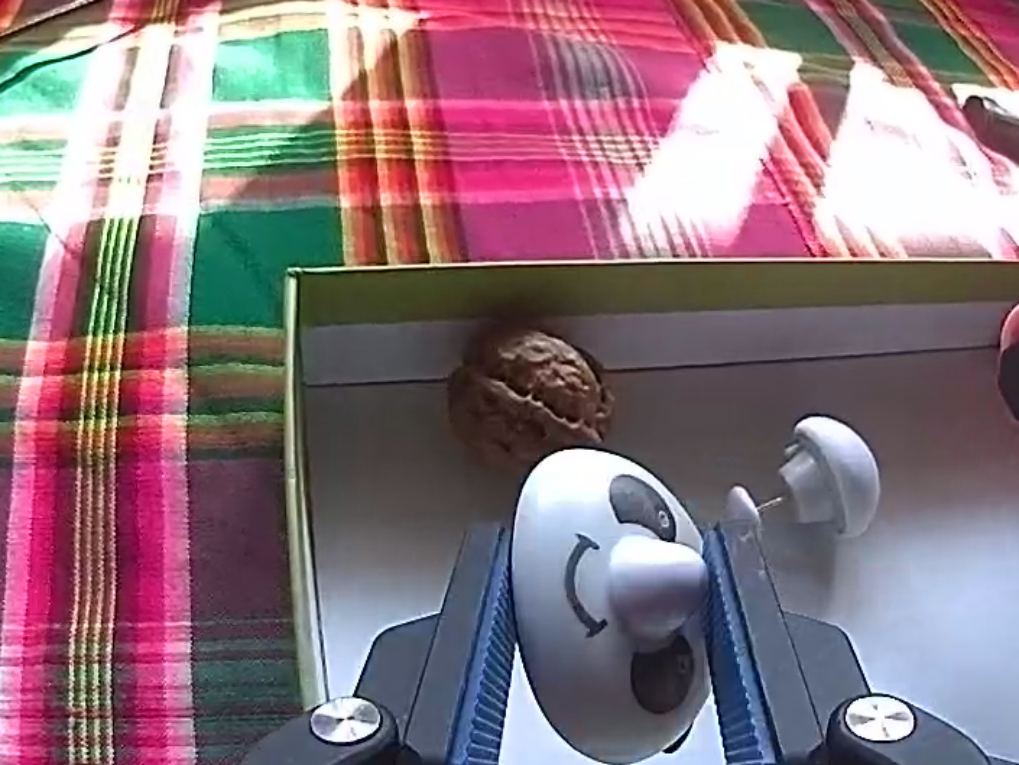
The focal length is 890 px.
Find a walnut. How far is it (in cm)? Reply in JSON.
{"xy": [522, 392], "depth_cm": 16.0}
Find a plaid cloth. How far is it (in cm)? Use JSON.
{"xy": [643, 54], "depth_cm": 28.7}
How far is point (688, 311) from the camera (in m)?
0.187
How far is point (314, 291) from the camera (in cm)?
15.7
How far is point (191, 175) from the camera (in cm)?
20.7
